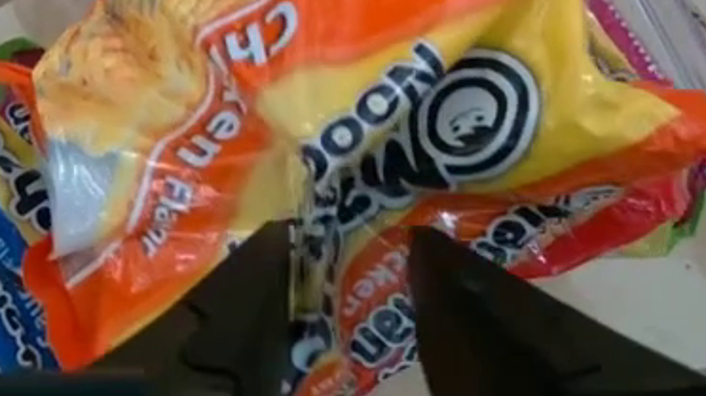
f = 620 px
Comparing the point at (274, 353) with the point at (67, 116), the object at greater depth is the point at (67, 116).
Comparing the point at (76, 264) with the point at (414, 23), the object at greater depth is the point at (76, 264).
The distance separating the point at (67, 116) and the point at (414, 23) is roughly 8 centimetres.
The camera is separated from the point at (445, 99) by 11 centimetres.
